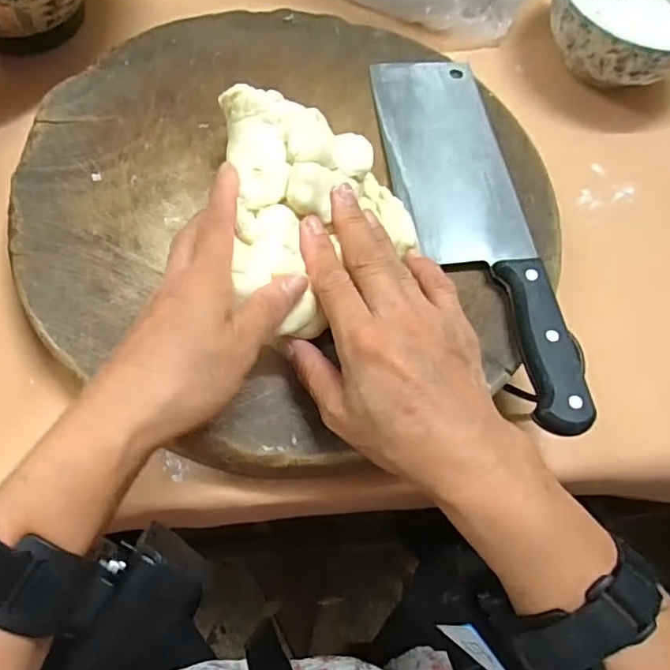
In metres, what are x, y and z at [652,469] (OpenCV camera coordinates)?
(0.207, 0.091, 0.371)

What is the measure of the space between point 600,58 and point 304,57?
234mm

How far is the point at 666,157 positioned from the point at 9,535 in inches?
20.91

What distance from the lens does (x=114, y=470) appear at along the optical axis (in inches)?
8.06

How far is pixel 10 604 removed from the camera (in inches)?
7.18

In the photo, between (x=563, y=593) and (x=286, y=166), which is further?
(x=286, y=166)

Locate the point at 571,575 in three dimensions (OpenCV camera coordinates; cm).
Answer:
(10.2, 10.5, 23.4)

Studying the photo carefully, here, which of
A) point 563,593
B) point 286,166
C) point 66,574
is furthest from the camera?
point 286,166

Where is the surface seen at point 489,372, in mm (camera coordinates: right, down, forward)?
(92, 24, 334)

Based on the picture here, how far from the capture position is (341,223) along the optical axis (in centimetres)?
29.1

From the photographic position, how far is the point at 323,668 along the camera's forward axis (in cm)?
35.8

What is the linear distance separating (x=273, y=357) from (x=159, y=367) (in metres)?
0.098

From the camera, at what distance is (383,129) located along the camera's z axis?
401 mm

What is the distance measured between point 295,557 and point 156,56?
2.820 feet

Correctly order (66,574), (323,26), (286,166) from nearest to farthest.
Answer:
(66,574) < (286,166) < (323,26)

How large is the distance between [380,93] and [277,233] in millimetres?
193

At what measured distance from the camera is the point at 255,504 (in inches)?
12.27

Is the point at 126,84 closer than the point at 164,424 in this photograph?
No

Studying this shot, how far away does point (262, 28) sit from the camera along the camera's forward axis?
0.432 metres

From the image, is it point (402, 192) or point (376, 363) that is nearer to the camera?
point (376, 363)

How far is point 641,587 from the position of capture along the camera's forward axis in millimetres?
235

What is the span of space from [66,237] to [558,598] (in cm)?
33.1

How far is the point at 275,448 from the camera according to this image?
0.934 ft
